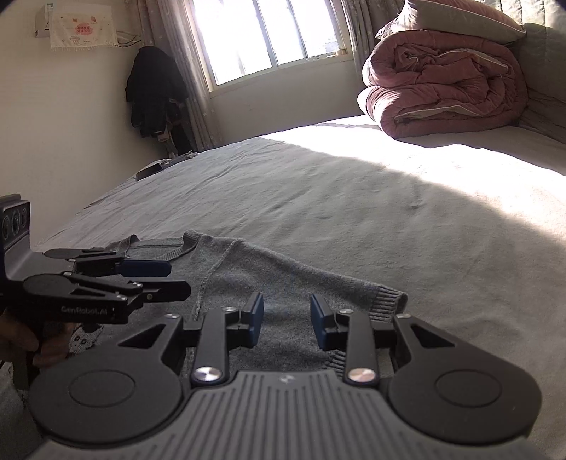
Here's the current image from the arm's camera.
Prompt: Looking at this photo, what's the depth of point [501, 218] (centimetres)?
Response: 20.6 centimetres

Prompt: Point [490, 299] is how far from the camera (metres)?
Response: 0.141 metres

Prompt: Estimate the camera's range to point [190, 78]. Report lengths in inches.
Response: 81.8 inches

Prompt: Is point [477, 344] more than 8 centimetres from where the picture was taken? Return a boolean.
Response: true

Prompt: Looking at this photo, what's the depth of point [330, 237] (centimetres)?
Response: 27.7 centimetres

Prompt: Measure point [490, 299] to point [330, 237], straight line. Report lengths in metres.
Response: 0.173 metres

